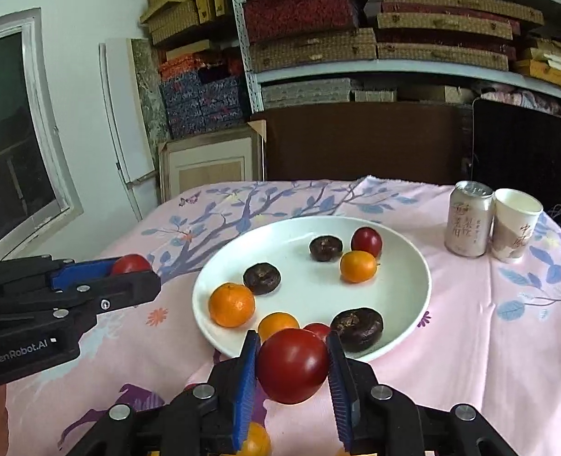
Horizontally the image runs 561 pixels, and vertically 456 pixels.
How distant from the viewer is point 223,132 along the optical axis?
126.2 centimetres

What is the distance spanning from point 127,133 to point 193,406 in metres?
1.57

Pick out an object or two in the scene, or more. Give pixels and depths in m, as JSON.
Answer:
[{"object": "drink can", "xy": [469, 219], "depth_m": 0.296}, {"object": "tablecloth", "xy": [521, 368], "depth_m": 0.158}, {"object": "paper cup", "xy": [515, 224], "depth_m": 0.258}]

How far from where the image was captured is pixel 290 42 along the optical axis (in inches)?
38.96

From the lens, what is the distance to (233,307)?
25.6 cm

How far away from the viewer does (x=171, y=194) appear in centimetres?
145.9

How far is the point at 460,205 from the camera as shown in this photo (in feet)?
0.99

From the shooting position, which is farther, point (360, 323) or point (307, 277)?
point (307, 277)

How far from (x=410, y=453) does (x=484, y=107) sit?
1072mm

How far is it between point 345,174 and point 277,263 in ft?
2.83

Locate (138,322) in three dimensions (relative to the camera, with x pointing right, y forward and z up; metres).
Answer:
(-0.181, 0.309, -0.113)

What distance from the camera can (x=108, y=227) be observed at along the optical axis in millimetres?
1268

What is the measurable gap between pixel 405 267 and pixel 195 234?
356 millimetres

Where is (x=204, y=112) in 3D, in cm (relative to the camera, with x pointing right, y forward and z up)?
(-40.5, 139.3, 62.8)

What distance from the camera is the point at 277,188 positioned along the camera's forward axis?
606mm

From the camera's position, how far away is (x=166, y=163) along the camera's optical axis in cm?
143.8

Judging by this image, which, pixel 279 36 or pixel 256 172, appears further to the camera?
pixel 256 172

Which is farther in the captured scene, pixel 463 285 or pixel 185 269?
pixel 185 269
